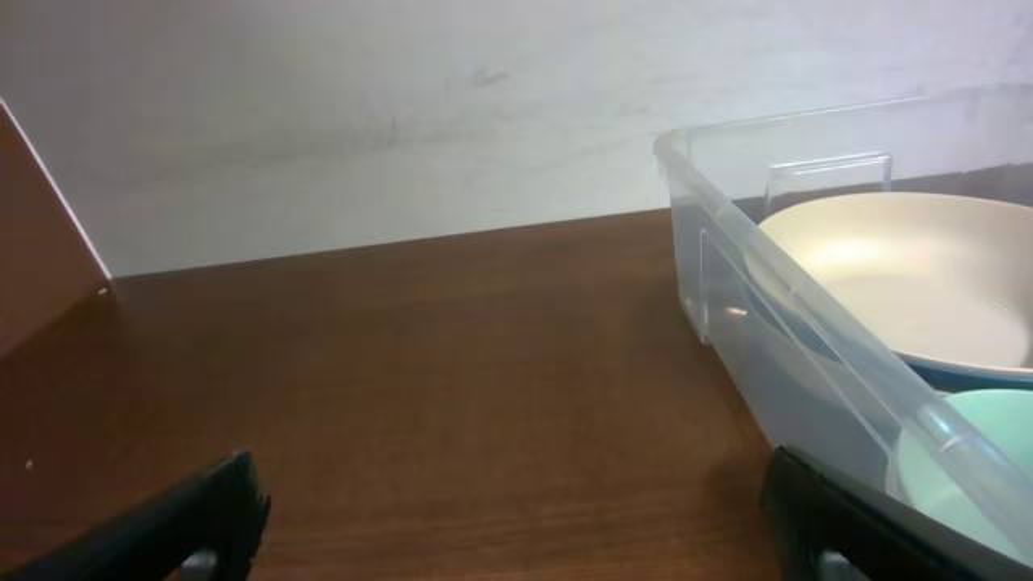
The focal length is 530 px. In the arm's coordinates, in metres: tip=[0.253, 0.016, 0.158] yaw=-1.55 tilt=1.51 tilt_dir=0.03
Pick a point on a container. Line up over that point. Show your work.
Container: pixel (833, 394)
Where the gripper would land: below the image
Error right in the image ≈ 0.112 m
Error up in the image ≈ 0.086 m
Image right, in the arm's axes = (cos(yaw), sin(yaw)) = (cos(-1.55), sin(-1.55)) = (0.021, -1.000)
Image up, in the arm's axes = (-sin(yaw), cos(yaw)) = (1.000, 0.021)
Move = error right * image right + error up * image up = 0.112 * (0.021, -1.000) + 0.086 * (1.000, 0.021) = (0.088, -0.110) m
New position = tip + move = (0.253, 0.016) + (0.088, -0.110) = (0.341, -0.094) m
Distance to move = sqrt(0.088^2 + (-0.110)^2) = 0.141 m
Already lined up (within 0.02 m)? 0.141 >= 0.02, so no
